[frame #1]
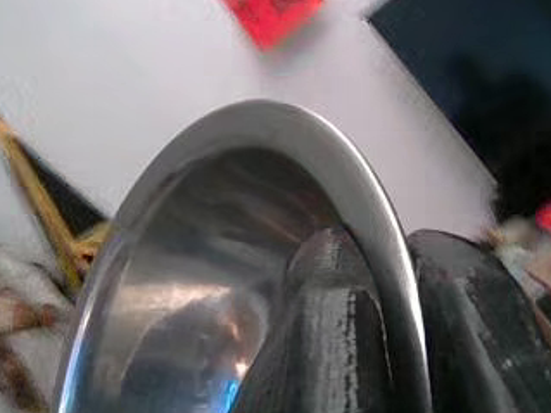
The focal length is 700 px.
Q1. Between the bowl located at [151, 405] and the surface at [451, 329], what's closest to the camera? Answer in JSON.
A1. {"result": "surface at [451, 329]"}

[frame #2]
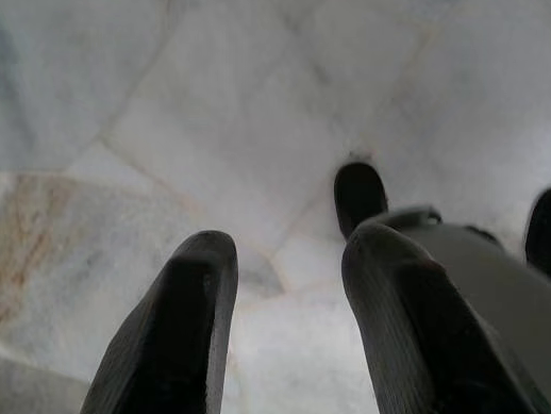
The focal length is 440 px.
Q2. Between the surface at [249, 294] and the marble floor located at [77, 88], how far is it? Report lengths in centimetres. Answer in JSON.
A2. {"result_cm": 42.1}

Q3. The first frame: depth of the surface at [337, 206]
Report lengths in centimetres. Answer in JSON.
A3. {"result_cm": 9.9}

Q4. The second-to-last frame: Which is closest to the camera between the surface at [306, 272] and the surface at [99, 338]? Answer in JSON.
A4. {"result": "surface at [306, 272]"}

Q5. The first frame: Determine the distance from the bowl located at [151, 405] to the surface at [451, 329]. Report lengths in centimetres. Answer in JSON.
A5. {"result_cm": 12.0}

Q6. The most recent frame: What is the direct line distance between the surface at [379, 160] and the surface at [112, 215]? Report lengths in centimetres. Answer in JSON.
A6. {"result_cm": 42.4}

